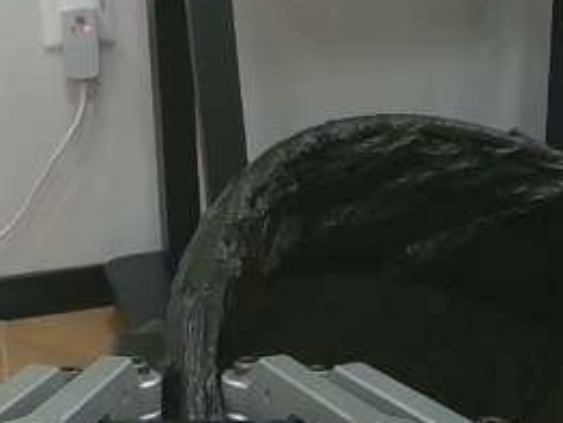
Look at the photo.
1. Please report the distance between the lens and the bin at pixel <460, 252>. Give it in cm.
approx. 30.7 cm
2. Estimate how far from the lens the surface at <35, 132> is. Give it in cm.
approx. 100.7 cm
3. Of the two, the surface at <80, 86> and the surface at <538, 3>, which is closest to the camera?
the surface at <80, 86>
